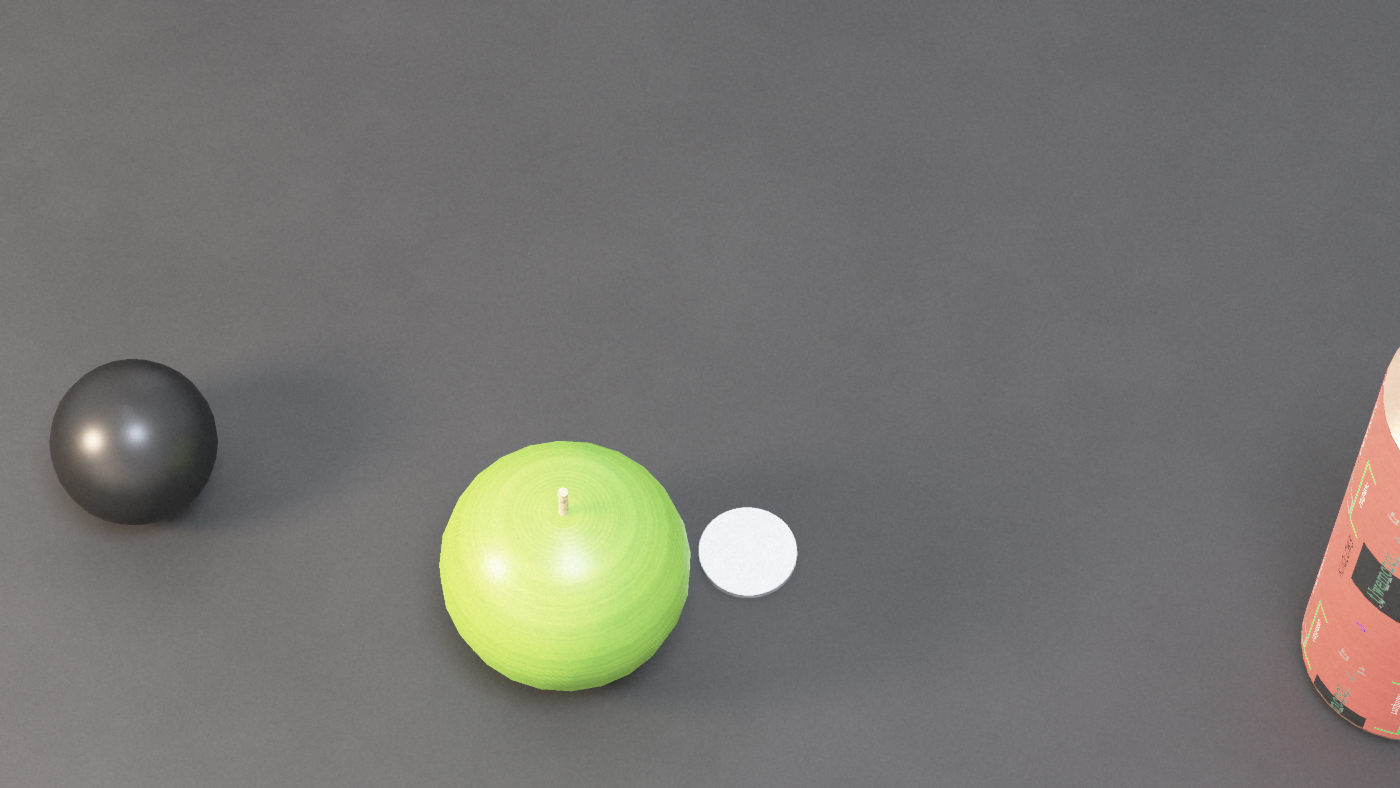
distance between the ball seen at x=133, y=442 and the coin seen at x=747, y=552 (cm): 16.0
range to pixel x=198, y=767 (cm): 97.8
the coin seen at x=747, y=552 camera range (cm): 100.7
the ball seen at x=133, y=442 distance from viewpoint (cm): 97.7
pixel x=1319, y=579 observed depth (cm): 96.9
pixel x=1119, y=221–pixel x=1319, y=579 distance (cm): 13.7
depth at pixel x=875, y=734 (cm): 98.5
